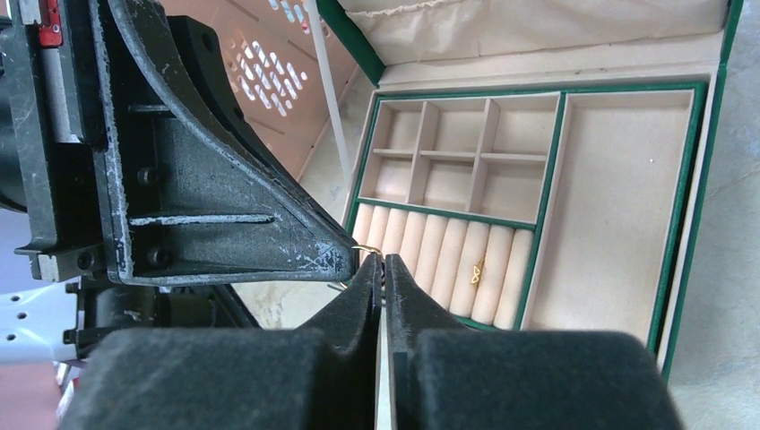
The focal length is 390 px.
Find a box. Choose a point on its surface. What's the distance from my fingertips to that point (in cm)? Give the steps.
Where the fingertips would meet: at (383, 261), depth ≈ 15.0 cm
Box: at (539, 134), depth ≈ 25.7 cm
Ahead = object depth - fingertip depth = 25.7 - 15.0 = 10.7 cm
Right of the fingertips ≈ 10.3 cm
Down from the fingertips ≈ -7.3 cm
Total distance = √(ahead² + right² + down²) = √(10.7² + 10.3² + (-7.3)²) = 16.5 cm
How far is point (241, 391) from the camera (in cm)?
3.1
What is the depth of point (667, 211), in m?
0.208
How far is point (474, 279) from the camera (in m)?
0.249
